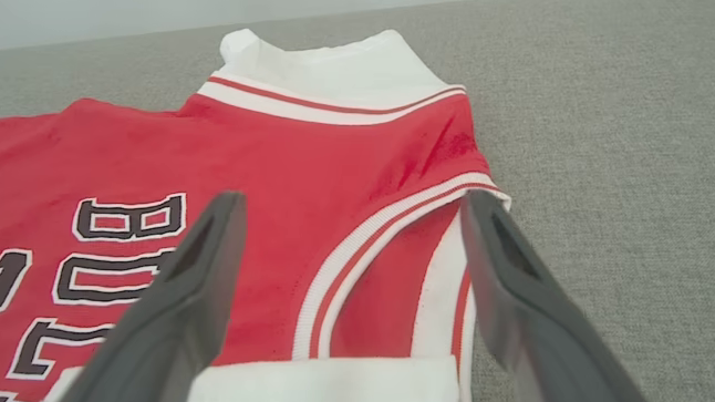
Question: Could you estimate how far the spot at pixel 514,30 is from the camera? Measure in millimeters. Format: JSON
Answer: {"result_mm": 350}

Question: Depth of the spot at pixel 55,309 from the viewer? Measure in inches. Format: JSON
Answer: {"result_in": 9}

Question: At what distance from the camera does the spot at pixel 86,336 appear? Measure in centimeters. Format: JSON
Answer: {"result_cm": 22}

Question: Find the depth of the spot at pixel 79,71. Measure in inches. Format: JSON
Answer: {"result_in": 16}

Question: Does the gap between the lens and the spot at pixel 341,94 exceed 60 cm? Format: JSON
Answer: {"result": false}

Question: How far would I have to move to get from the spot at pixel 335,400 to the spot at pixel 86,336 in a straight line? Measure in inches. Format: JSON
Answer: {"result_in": 4}

